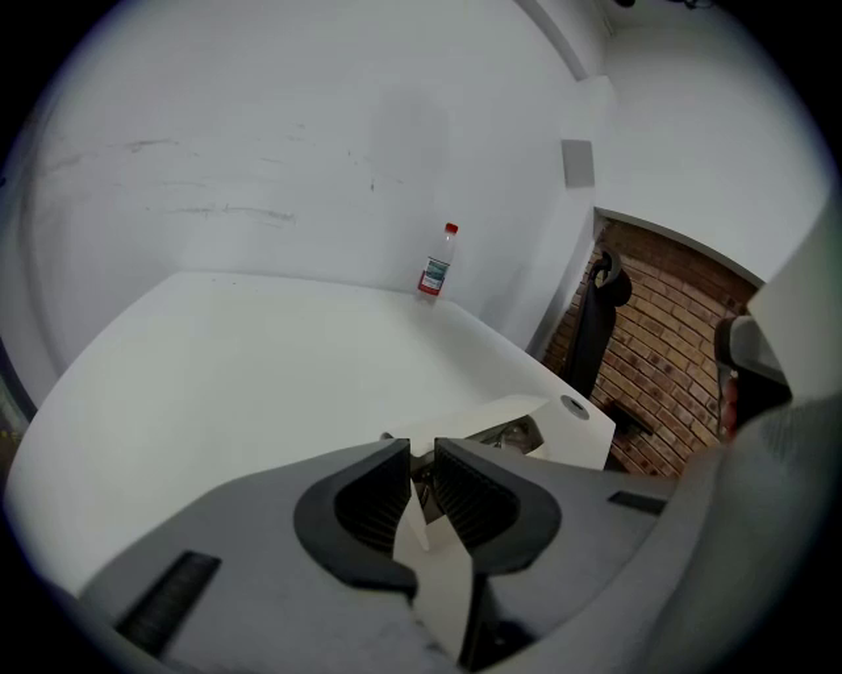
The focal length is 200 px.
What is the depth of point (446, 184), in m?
0.502
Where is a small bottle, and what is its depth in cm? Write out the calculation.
Pixel: (437, 267)
Endpoints: (426, 294), (452, 224)
Span in the image = √((452 − 426)² + (294 − 224)²) = 75 px
Physical span ≈ 20.5 cm
Distance from the camera = focal length × physical span / span in the image = 200 × 20.5 / 75 = 54.7 cm
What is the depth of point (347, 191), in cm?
40.1
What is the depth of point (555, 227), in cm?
80.8
